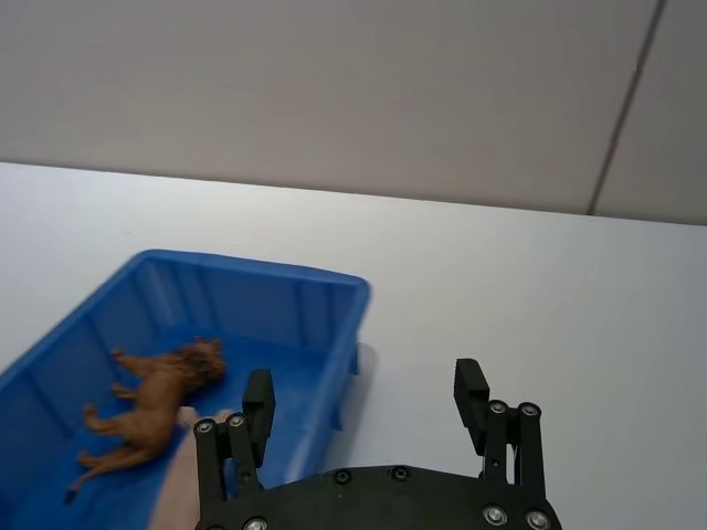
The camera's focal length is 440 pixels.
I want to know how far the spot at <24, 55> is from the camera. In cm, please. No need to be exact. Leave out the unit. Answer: 54
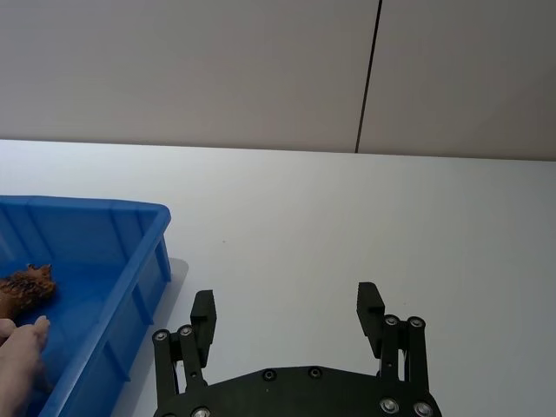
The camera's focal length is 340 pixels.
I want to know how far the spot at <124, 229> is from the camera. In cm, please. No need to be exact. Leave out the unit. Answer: 30
